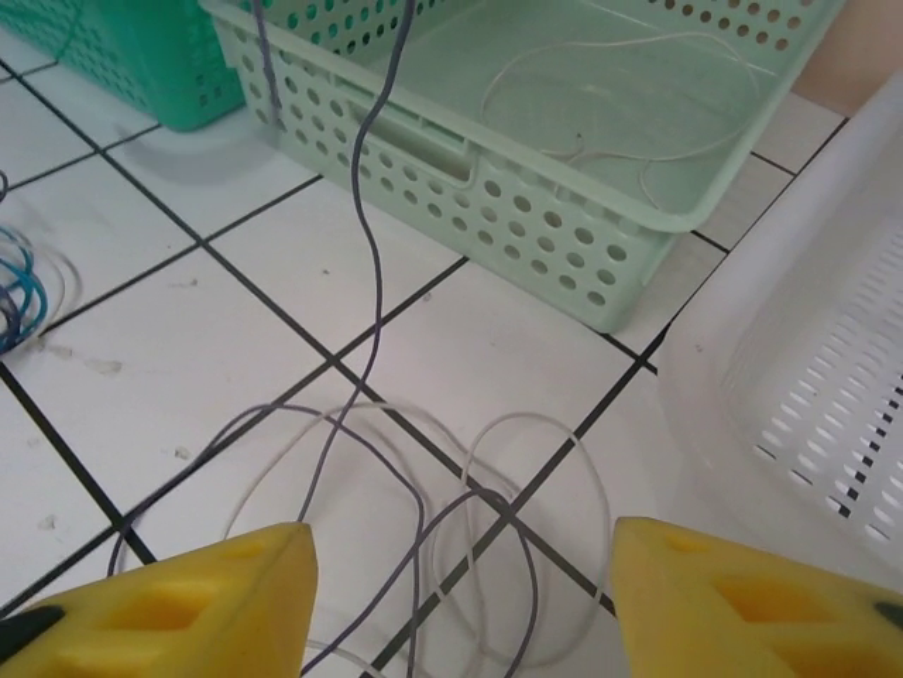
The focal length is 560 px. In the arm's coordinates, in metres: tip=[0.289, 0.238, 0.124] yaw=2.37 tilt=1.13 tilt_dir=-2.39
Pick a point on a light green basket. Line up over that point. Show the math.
Light green basket: pixel (574, 233)
Going straight down, the gripper lands at: (431, 663)
Offset right in the picture ≈ 0.054 m
Offset up in the picture ≈ 0.146 m
Picture right, in the arm's axes = (cos(yaw), sin(yaw)) = (cos(2.37), sin(2.37)) = (-0.717, 0.697)
Picture up, in the arm's axes = (-sin(yaw), cos(yaw)) = (-0.697, -0.717)
Move = offset right · picture right + offset up · picture up = 0.054 · (-0.717, 0.697) + 0.146 · (-0.697, -0.717) = (-0.140, -0.067) m
Goal = tip + move = (0.289, 0.238) + (-0.140, -0.067) = (0.149, 0.171) m
Distance to move = √((-0.140)² + (-0.067)²) = 0.155 m
Lined up before the move (within 0.02 m)? 0.155 ≥ 0.02, so no
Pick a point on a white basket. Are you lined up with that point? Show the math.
White basket: pixel (782, 366)
Going straight down, the gripper lands at: (431, 663)
Offset right in the picture ≈ 0.164 m
Offset up in the picture ≈ 0.121 m
Picture right, in the arm's axes = (cos(yaw), sin(yaw)) = (cos(2.37), sin(2.37)) = (-0.717, 0.697)
Picture up, in the arm's axes = (-sin(yaw), cos(yaw)) = (-0.697, -0.717)
Move = offset right · picture right + offset up · picture up = 0.164 · (-0.717, 0.697) + 0.121 · (-0.697, -0.717) = (-0.202, 0.028) m
Goal = tip + move = (0.289, 0.238) + (-0.202, 0.028) = (0.087, 0.266) m
Distance to move = √((-0.202)² + 0.028²) = 0.204 m
Lined up (within 0.02 m)? 0.204 ≥ 0.02, so no
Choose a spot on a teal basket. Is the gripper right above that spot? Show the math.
Teal basket: pixel (151, 52)
Going straight down, the gripper lands at: (431, 663)
Offset right in the picture ≈ -0.146 m
Offset up in the picture ≈ 0.252 m
Picture right, in the arm's axes = (cos(yaw), sin(yaw)) = (cos(2.37), sin(2.37)) = (-0.717, 0.697)
Picture up, in the arm's axes = (-sin(yaw), cos(yaw)) = (-0.697, -0.717)
Move = offset right · picture right + offset up · picture up = -0.146 · (-0.717, 0.697) + 0.252 · (-0.697, -0.717) = (-0.071, -0.282) m
Goal = tip + move = (0.289, 0.238) + (-0.071, -0.282) = (0.218, -0.044) m
Distance to move = √((-0.071)² + (-0.282)²) = 0.291 m
Lined up (within 0.02 m)? 0.291 ≥ 0.02, so no
